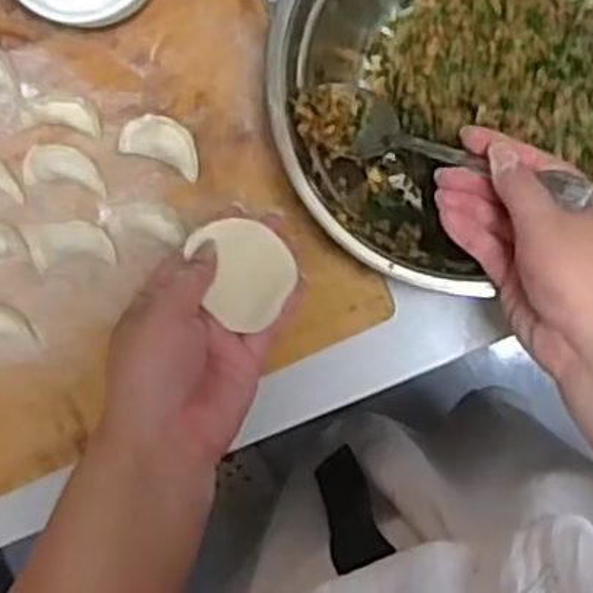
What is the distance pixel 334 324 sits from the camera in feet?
1.901

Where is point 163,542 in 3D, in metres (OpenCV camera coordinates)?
(-0.058, 0.108, 0.400)

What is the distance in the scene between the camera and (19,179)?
594 millimetres

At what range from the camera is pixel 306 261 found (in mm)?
568

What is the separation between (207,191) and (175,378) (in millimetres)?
186

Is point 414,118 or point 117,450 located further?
point 414,118

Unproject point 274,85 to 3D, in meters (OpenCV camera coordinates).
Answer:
(-0.011, -0.113, 0.526)

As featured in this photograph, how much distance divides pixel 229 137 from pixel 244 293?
141mm

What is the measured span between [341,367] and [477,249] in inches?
6.04

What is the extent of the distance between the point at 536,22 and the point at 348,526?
0.314m

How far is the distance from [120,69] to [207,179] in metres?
0.085

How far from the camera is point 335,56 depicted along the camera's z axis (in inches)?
22.43

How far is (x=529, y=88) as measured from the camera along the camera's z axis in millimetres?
543

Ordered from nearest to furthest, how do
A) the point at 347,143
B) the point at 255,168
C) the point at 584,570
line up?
the point at 584,570
the point at 347,143
the point at 255,168

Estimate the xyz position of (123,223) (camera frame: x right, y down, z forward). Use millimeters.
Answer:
(-106, -43, 588)

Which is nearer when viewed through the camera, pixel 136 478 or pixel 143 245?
pixel 136 478

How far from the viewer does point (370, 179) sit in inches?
23.10

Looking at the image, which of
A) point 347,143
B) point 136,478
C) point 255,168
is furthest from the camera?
point 255,168

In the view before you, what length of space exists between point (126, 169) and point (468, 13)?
0.223 meters

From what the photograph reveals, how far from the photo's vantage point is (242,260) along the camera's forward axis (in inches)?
19.05

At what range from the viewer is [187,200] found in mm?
588

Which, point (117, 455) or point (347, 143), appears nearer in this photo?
point (117, 455)

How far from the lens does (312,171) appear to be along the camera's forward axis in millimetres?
535
